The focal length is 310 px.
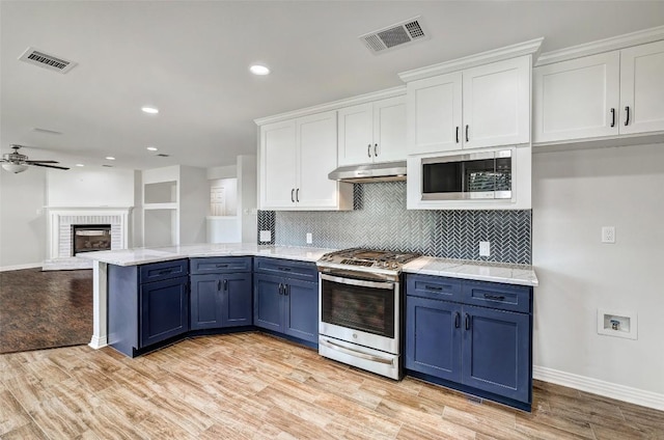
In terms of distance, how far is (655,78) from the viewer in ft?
6.44

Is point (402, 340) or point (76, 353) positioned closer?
point (402, 340)

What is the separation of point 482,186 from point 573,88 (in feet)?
2.87

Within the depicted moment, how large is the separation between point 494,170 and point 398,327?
1.42 metres

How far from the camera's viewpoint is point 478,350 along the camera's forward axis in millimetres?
2234

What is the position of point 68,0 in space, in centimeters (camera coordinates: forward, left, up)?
(167, 141, 118)

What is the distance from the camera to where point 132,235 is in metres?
8.50

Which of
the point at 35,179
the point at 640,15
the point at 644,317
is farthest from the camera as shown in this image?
the point at 35,179

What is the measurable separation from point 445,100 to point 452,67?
235 mm

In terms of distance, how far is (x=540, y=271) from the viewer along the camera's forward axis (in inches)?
101

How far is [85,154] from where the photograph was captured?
19.6 ft

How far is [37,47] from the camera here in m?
2.12

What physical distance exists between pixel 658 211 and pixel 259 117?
3.71 metres

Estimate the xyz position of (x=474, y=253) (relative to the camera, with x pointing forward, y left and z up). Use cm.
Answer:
(281, -129, -30)

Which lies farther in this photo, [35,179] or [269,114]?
[35,179]

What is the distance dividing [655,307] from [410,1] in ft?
8.69

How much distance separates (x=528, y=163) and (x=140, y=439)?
3.08m

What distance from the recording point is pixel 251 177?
593cm

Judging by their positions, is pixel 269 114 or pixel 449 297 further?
pixel 269 114

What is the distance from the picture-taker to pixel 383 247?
3332 millimetres

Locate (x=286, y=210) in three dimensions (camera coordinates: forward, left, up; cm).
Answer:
(362, 52, 11)

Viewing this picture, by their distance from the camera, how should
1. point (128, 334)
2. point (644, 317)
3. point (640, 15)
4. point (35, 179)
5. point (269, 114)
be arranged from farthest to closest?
point (35, 179) > point (269, 114) > point (128, 334) > point (644, 317) > point (640, 15)

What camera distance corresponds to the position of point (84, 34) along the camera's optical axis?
6.50 feet
